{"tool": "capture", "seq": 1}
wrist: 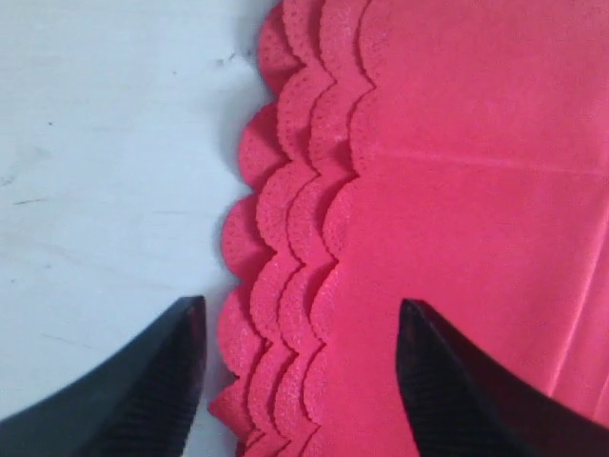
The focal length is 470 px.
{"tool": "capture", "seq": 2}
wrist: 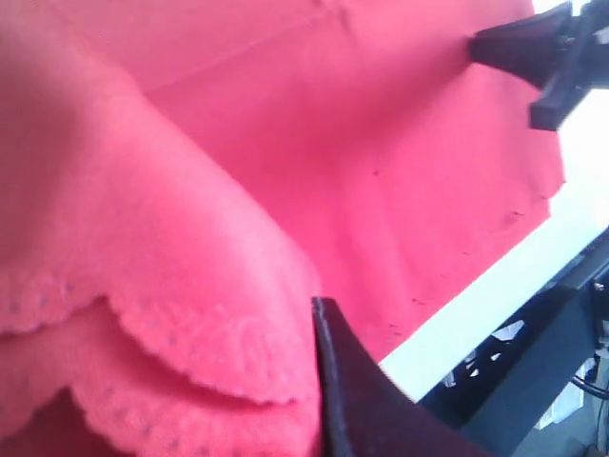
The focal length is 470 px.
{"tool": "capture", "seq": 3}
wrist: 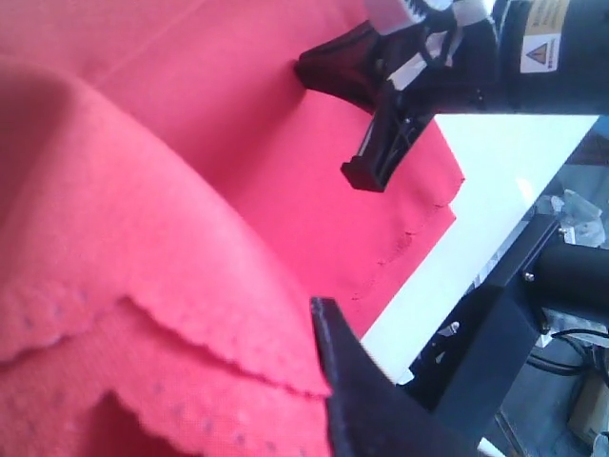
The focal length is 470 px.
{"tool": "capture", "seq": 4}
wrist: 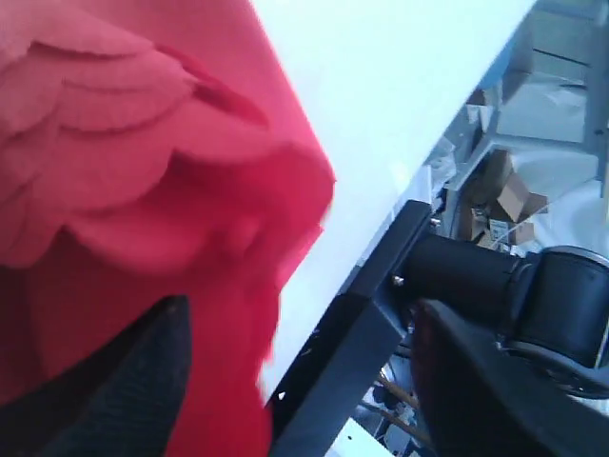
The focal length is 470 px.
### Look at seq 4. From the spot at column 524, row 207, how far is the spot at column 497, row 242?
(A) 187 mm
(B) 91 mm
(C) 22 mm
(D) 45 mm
(A) 187 mm

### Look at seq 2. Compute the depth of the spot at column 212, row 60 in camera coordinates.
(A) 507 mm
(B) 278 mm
(B) 278 mm

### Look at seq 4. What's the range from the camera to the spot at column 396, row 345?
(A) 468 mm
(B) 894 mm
(A) 468 mm

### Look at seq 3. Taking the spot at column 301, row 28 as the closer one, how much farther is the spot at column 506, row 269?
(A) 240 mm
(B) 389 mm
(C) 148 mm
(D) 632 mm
(C) 148 mm

